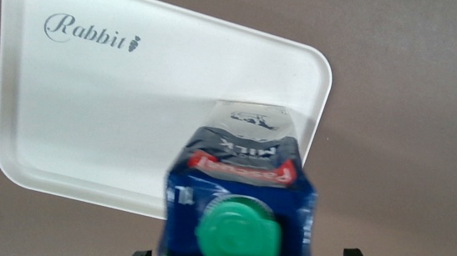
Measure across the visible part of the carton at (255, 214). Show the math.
True span: about 6.5 cm
Endpoints: (167, 208), (312, 219)
Span in pixels = sqrt((312 - 167)^2 + (219 - 208)^2) = 145 px
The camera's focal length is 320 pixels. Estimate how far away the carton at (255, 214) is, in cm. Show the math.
Distance = focal length * true span / span in pixels = 320 * 6.5 / 145 = 14.3 cm
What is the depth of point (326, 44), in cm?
31.4
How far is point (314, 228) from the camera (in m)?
0.38
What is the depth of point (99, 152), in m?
0.34
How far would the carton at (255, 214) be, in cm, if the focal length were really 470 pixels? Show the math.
Distance = focal length * true span / span in pixels = 470 * 6.5 / 145 = 21.1 cm
